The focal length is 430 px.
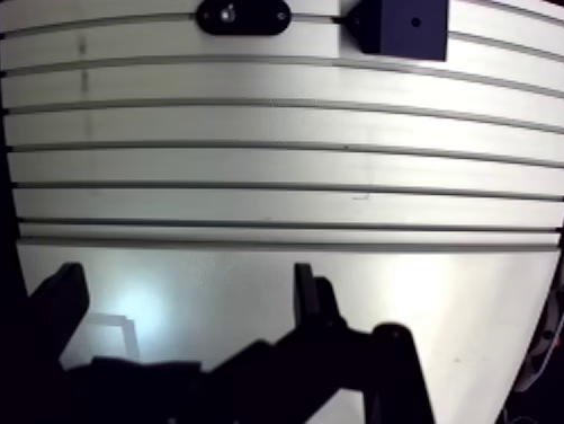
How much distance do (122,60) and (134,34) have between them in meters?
0.036

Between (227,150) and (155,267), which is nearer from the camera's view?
(227,150)

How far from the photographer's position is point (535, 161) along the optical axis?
528 millimetres

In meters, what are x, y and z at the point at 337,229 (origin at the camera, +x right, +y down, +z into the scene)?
(0.070, 0.022, 0.545)

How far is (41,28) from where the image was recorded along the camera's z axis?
436 millimetres

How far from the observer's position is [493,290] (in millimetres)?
580

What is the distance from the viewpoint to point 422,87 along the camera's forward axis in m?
0.485

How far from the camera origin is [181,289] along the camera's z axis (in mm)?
549

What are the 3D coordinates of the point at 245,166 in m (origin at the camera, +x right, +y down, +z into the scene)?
(-0.042, -0.054, 0.508)

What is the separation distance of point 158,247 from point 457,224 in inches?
15.53

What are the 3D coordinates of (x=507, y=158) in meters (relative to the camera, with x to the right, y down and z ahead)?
(0.305, -0.074, 0.525)

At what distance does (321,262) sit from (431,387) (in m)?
0.313

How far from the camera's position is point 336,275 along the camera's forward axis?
0.557 meters

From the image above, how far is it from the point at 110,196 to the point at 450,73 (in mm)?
449

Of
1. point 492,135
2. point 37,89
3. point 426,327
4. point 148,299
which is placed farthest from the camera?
point 426,327

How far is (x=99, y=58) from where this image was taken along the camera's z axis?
45.0 cm

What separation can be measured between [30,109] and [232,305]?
0.369 meters

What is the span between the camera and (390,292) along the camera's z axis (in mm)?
572

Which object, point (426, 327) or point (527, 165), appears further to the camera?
point (426, 327)

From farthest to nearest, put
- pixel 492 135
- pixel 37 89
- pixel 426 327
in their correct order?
pixel 426 327 → pixel 492 135 → pixel 37 89

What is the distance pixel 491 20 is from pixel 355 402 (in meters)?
0.589

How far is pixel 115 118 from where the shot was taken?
1.568 feet
